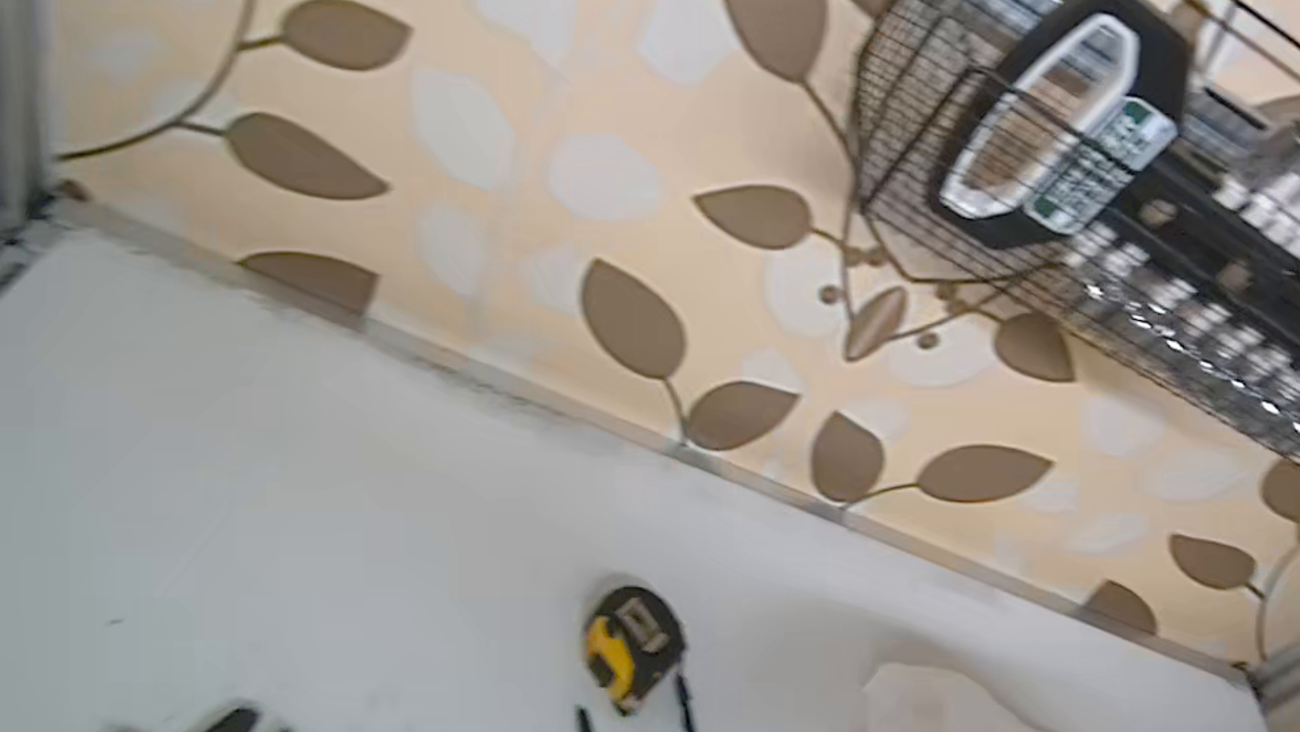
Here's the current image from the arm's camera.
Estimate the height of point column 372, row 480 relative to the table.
approx. 0.0 cm
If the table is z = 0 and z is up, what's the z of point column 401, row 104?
approx. 16.7 cm
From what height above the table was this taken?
approx. 51.6 cm
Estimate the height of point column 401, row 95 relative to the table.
approx. 17.4 cm
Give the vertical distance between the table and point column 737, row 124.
approx. 25.9 cm
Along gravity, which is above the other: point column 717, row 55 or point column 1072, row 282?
point column 1072, row 282
